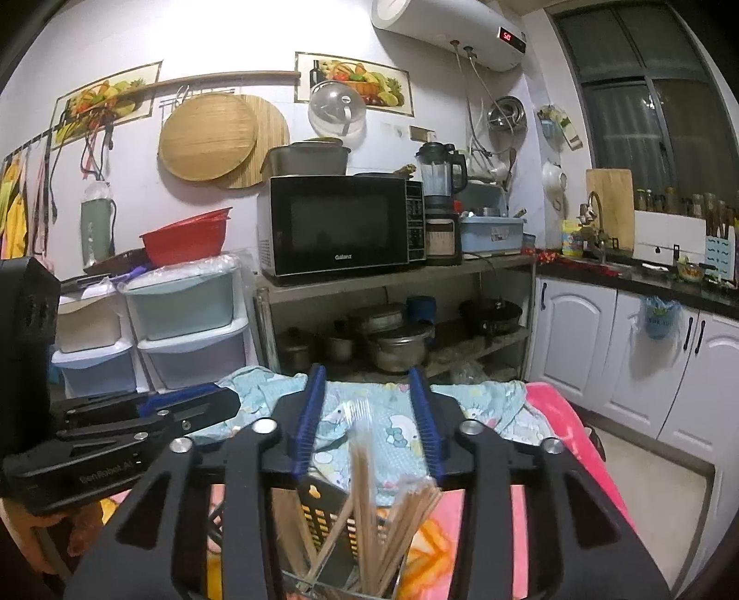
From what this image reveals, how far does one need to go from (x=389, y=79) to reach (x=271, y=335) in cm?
128.0

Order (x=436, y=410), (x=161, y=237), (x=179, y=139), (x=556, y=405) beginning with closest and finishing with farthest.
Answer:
(x=436, y=410) < (x=556, y=405) < (x=161, y=237) < (x=179, y=139)

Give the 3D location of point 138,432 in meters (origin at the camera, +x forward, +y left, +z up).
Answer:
(0.079, 0.094, -0.054)

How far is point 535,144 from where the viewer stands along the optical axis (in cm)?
122.7

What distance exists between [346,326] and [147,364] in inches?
28.18

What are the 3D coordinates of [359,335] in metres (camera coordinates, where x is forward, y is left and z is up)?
(1.017, 0.027, -0.118)

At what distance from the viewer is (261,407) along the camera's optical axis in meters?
0.492

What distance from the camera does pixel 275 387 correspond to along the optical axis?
535 mm

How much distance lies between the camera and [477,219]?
1010 mm

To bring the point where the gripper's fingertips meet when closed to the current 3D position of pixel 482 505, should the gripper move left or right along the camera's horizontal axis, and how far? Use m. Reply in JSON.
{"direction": "right", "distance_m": 0.026}

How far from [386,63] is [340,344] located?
1.357m

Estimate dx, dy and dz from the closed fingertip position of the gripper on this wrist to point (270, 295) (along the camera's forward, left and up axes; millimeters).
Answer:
(537, 234, 55)

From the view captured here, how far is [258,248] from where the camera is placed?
0.980 meters

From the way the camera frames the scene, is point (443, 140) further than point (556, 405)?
Yes

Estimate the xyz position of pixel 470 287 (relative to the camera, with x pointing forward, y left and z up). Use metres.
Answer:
(1.490, -0.574, 0.083)

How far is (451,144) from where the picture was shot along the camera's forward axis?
85.1 centimetres

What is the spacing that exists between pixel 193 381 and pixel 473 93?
1950 mm

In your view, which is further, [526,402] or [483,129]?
[483,129]

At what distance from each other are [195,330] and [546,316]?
1.414 m

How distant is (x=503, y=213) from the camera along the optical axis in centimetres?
126.6

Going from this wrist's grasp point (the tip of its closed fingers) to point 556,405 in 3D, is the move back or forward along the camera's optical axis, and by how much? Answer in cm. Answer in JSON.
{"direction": "forward", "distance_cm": 32.7}

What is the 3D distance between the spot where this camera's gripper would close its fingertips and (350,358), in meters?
0.934

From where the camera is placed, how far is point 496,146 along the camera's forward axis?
1393mm

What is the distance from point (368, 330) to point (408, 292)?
0.423m

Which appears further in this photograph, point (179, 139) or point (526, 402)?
point (179, 139)

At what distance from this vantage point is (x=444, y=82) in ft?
3.890

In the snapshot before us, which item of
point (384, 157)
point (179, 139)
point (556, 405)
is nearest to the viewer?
point (556, 405)
